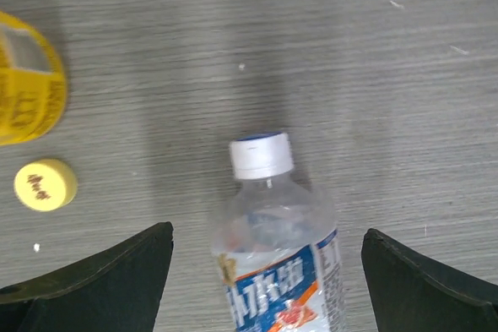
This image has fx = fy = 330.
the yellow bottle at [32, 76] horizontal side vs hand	left
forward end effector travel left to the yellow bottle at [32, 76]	58 mm
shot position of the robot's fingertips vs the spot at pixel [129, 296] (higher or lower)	higher
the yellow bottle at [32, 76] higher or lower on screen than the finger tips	higher
